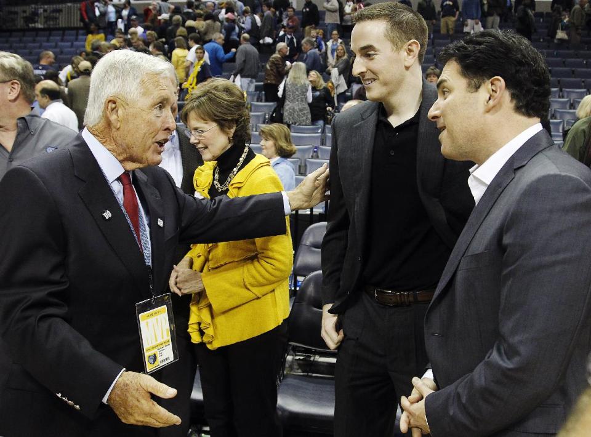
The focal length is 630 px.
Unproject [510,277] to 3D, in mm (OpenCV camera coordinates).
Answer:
(432, 120, 1266)

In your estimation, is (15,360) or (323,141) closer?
(15,360)

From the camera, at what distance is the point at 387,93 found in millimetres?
2045

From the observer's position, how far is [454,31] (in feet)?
47.4

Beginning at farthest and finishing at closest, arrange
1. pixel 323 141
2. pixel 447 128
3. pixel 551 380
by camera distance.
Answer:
1. pixel 323 141
2. pixel 447 128
3. pixel 551 380

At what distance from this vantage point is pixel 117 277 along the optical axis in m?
1.61

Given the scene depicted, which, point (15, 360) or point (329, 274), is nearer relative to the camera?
point (15, 360)

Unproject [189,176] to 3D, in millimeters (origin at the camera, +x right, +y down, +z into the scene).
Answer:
(-483, -189, 2857)

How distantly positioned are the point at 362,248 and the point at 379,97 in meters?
0.50

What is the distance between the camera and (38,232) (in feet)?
4.96

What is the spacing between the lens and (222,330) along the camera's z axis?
244cm

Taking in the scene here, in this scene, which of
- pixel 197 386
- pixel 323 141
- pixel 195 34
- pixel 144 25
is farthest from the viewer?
pixel 144 25

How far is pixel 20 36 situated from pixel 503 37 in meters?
19.6

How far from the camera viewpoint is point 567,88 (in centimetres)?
1094

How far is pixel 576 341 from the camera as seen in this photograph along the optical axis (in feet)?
4.14

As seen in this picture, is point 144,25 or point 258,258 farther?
point 144,25

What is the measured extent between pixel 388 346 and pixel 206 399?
94 centimetres

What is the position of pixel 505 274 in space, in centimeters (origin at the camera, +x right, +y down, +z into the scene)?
(43, 11, 128)

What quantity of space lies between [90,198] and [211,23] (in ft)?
36.5

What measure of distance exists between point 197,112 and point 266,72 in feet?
26.2

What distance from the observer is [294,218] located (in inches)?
192

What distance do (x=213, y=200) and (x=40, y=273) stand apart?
82 centimetres

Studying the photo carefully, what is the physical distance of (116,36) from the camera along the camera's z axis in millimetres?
13148
